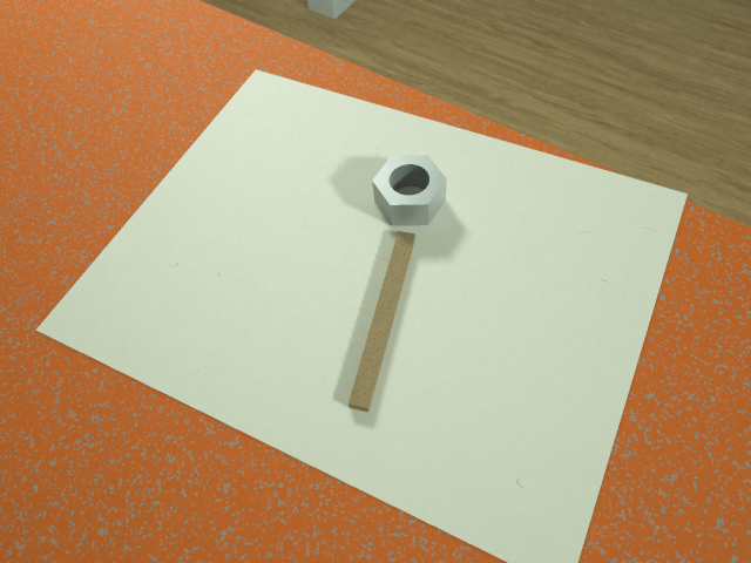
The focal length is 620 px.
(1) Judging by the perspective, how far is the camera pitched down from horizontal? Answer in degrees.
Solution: 58
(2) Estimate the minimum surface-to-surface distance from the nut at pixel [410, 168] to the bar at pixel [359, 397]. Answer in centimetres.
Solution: 0.8
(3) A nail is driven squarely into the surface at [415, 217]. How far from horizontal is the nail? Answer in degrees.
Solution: 0
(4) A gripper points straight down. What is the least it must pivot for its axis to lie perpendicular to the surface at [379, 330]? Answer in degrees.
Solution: 0
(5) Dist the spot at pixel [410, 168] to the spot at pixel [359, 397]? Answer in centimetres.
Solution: 14.6
